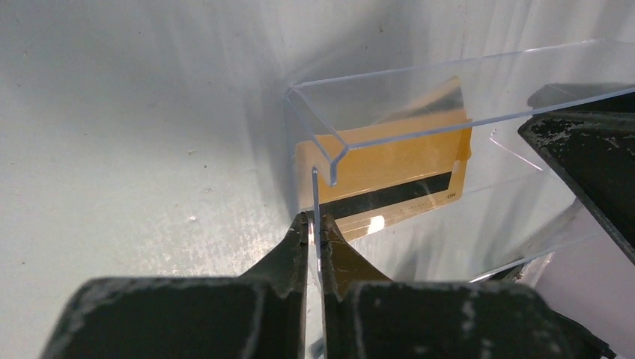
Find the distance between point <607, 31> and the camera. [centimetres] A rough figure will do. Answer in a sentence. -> The camera is separated from point <607, 31> by 31 centimetres.
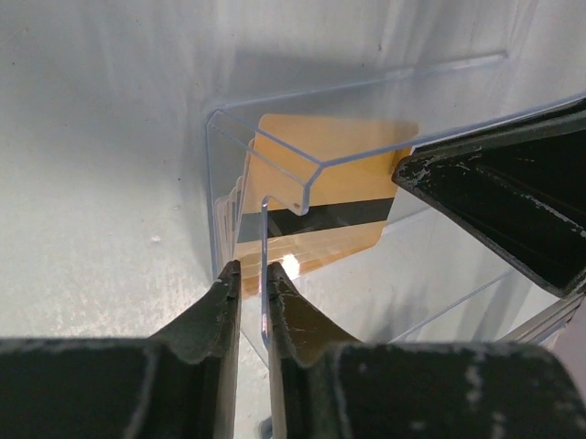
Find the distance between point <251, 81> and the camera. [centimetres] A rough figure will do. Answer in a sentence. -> The camera is separated from point <251, 81> by 14 centimetres.
